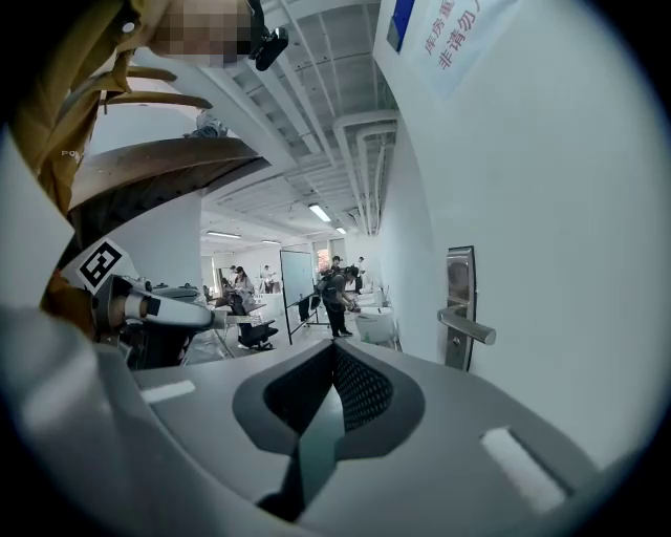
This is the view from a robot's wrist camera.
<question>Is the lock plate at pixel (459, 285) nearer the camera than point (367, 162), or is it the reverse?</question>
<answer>the lock plate at pixel (459, 285)</answer>
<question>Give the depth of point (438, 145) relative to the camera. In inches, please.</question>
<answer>approx. 9.9in</answer>
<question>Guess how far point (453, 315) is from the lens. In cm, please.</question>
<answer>approx. 28.0cm</answer>
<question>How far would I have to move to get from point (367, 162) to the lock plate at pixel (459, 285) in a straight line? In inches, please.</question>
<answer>approx. 65.6in</answer>
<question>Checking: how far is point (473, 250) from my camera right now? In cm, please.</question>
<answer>approx. 22.8cm</answer>
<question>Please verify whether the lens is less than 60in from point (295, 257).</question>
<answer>nope</answer>
